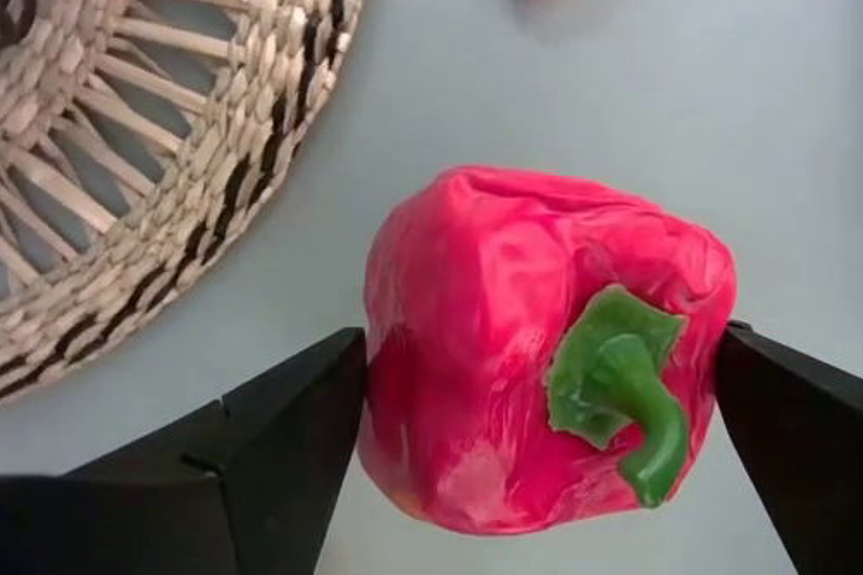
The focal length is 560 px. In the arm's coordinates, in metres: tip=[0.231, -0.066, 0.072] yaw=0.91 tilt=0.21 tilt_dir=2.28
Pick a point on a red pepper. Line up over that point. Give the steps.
Red pepper: pixel (538, 369)
Spot straight below the gripper: (553, 356)
Gap right in the image ≈ -0.006 m
Gap up in the image ≈ 0.006 m (as if seen from straight overhead; perspective puts the point's pixel below the landing spot)
Image right, in the arm's axes = (cos(yaw), sin(yaw)) = (cos(0.91), sin(0.91)) = (0.614, 0.790)
Image up, in the arm's axes = (-sin(yaw), cos(yaw)) = (-0.790, 0.614)
Move = gap right × image right + gap up × image up = -0.006 × (0.614, 0.790) + 0.006 × (-0.790, 0.614) = (-0.008, -0.001) m
New position = tip + move = (0.231, -0.066) + (-0.008, -0.001) = (0.223, -0.067) m
Length of the move = √((-0.008)² + (-0.001)²) = 0.008 m
Lined up before moving (within 0.02 m)? 0.008 < 0.02, so yes
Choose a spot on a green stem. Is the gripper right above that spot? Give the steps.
Green stem: pixel (624, 377)
Spot straight below the gripper: (553, 356)
Gap right in the image ≈ 0.008 m
Gap up in the image ≈ 0.004 m
Image right, in the arm's axes = (cos(yaw), sin(yaw)) = (cos(0.91), sin(0.91)) = (0.614, 0.790)
Image up, in the arm's axes = (-sin(yaw), cos(yaw)) = (-0.790, 0.614)
Move = gap right × image right + gap up × image up = 0.008 × (0.614, 0.790) + 0.004 × (-0.790, 0.614) = (0.002, 0.009) m
New position = tip + move = (0.231, -0.066) + (0.002, 0.009) = (0.233, -0.057) m
Length of the move = √(0.002² + 0.009²) = 0.009 m
Lined up (within 0.02 m)? 0.009 < 0.02, so yes
